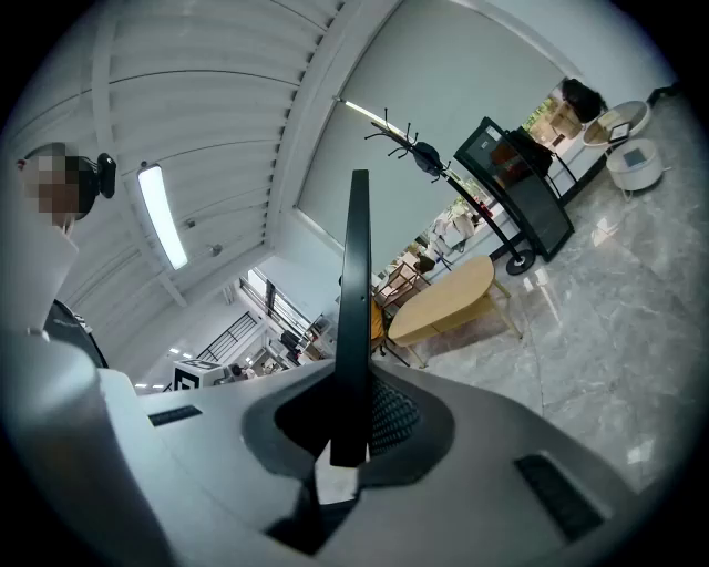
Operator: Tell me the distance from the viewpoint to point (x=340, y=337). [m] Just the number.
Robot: 0.09
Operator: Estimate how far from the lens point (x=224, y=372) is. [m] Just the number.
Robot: 0.18
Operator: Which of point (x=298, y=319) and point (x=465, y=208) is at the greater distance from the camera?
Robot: point (x=298, y=319)
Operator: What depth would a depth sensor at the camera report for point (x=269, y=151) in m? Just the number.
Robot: 1.74
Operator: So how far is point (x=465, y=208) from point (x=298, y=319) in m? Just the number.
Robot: 4.76
